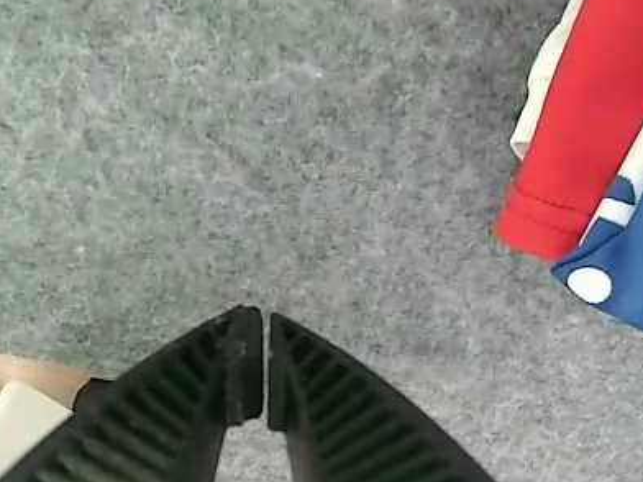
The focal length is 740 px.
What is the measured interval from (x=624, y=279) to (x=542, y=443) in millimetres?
110

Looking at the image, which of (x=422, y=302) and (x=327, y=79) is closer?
(x=327, y=79)

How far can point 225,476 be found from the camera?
0.882 ft

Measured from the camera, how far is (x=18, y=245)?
22.9 centimetres

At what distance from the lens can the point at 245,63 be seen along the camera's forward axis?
0.212 meters

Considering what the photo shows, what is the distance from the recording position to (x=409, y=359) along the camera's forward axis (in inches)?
10.07

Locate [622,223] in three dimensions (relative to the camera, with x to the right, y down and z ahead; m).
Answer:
(0.075, -0.004, 0.185)

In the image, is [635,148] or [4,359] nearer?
[635,148]

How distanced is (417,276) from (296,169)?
2.14 inches

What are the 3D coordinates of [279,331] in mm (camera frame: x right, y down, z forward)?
(-7, 16, 129)

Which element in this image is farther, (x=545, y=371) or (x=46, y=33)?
(x=545, y=371)

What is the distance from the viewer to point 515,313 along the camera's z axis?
0.825 ft

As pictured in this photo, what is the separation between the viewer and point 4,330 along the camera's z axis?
0.240 m

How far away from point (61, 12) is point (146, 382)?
0.134 m

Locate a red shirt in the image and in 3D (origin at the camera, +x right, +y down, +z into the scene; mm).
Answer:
[629, 28], at (75, -52, 180)

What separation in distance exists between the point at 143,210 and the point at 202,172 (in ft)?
0.073

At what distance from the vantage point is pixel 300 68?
0.700 feet

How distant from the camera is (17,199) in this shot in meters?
0.223
